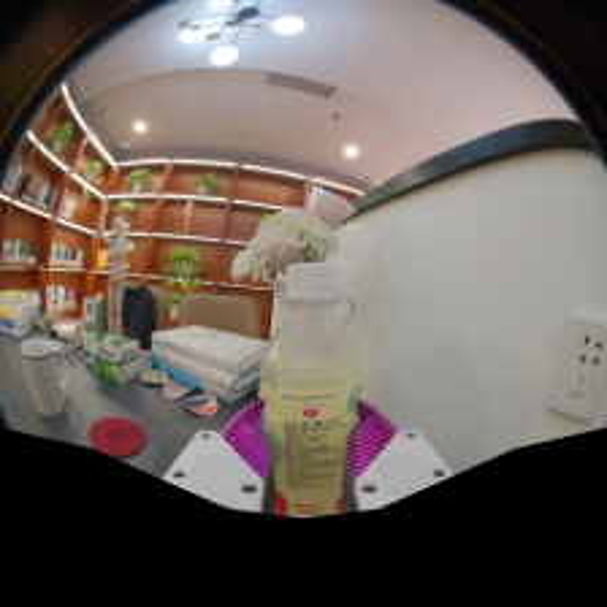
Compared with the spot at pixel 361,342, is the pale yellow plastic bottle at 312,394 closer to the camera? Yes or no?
yes
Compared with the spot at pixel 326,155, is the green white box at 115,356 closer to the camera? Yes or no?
yes
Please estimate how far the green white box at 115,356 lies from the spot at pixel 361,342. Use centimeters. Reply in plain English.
Measured point to point, the green white box at 115,356 and the spot at pixel 361,342 are 45.9 centimeters apart.
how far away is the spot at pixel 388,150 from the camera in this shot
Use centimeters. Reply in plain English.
The depth of the spot at pixel 388,150 is 186.8 centimeters.
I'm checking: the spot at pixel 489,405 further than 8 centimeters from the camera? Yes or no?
yes
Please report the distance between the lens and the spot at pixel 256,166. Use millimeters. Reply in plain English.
From where the picture was taken, the spot at pixel 256,166 is about 2206 millimeters away.
